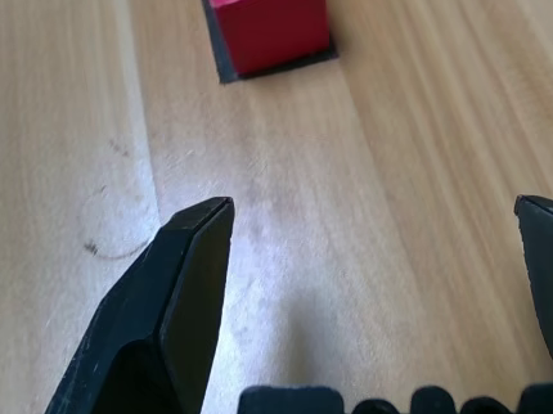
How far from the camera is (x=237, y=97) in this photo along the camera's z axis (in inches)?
7.88

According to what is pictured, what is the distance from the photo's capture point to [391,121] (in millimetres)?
188

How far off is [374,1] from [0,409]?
0.201 metres

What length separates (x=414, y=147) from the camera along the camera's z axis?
0.601 ft

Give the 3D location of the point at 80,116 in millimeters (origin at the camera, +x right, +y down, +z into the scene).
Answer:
(-76, -36, 205)

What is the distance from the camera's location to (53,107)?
0.208 m

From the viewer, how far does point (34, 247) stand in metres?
0.186

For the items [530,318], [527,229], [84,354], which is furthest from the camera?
[530,318]

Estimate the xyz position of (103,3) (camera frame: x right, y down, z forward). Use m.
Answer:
(-0.075, -0.089, 0.226)

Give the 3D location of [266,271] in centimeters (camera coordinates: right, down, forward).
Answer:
(-0.3, 2.2, 17.2)

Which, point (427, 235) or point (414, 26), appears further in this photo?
point (414, 26)

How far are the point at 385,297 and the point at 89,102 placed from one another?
0.137m

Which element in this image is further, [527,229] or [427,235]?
[427,235]

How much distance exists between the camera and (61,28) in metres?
0.223

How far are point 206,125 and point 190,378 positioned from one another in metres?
0.122

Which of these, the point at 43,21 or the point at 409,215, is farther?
the point at 43,21

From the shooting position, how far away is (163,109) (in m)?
0.202

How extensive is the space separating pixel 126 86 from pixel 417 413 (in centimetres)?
18.1

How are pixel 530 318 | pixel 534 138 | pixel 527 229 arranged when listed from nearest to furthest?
1. pixel 527 229
2. pixel 530 318
3. pixel 534 138

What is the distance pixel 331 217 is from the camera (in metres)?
0.177

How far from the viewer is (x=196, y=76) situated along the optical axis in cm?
20.6

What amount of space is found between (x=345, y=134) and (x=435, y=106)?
0.120 feet

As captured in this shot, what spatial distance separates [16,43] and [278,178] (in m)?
0.131
